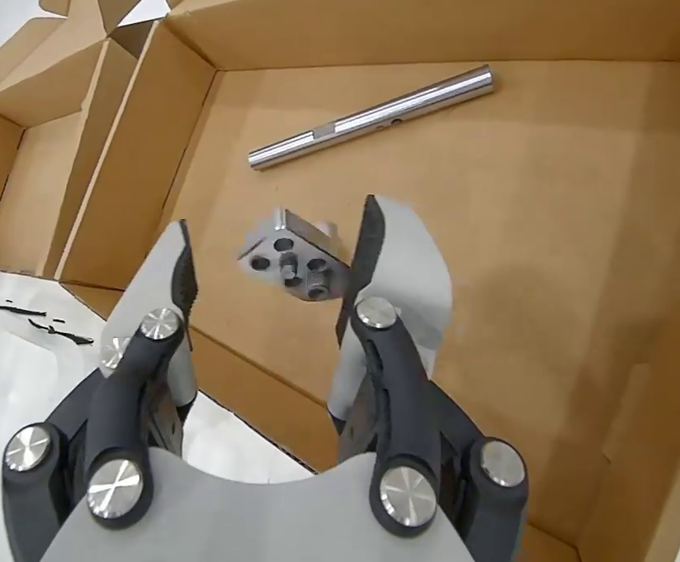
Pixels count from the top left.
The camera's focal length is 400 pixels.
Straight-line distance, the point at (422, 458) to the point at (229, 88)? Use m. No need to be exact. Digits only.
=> 0.32
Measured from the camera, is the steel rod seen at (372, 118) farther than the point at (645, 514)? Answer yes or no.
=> yes
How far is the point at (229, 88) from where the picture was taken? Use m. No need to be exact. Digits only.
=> 0.30
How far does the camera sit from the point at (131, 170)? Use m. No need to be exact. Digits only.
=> 0.28
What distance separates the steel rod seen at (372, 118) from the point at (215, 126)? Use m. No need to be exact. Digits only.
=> 0.14
